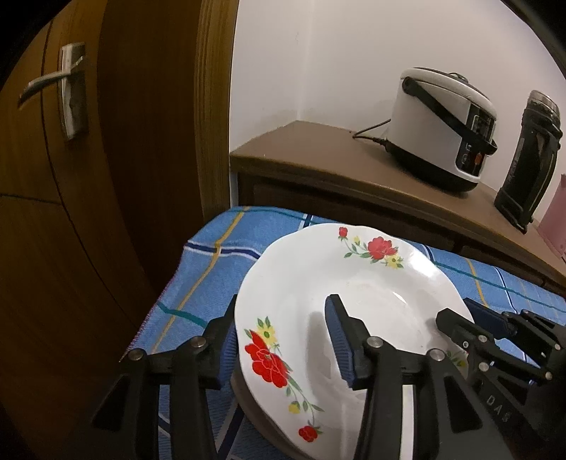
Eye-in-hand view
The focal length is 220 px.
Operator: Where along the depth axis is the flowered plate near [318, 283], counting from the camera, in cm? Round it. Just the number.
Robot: 15
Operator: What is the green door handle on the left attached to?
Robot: The handle is metallic silver, not green; it's on a brown wooden door.
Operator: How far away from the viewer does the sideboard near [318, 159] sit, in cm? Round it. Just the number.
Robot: 29
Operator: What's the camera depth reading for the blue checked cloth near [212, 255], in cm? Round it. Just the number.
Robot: 20
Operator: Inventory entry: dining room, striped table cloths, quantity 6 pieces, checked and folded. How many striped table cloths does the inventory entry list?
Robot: 6 pieces
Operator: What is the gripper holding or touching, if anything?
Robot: The black gripper fingers are at a white plate decorated with red and yellow flowers.
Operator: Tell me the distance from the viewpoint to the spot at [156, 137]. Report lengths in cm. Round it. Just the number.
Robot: 20
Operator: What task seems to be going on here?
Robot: Crockery on a cloth-covered surface is being handled, either picked up or set down.
